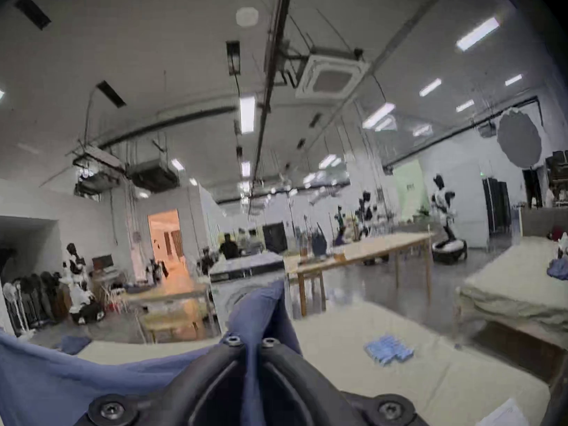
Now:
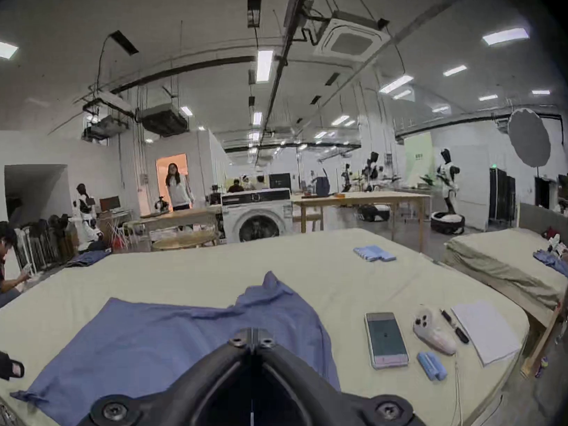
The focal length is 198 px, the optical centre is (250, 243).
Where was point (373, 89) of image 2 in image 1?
[356, 125]
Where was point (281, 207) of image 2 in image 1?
[275, 280]
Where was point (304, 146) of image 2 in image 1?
[294, 191]
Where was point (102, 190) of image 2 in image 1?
[94, 248]
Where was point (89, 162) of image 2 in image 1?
[81, 218]
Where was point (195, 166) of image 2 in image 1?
[187, 222]
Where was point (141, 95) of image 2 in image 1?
[130, 149]
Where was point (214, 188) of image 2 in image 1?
[205, 251]
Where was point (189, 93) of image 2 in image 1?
[177, 147]
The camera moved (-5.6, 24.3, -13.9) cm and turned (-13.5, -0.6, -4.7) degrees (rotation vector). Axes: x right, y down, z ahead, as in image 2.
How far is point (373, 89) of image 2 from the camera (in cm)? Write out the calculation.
Same point in image 1: (356, 125)
Lens distortion: too large to triangulate
Depth: about 459.7 cm
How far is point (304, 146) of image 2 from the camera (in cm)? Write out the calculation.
Same point in image 1: (294, 191)
Lens distortion: too large to triangulate
Depth: about 782.5 cm
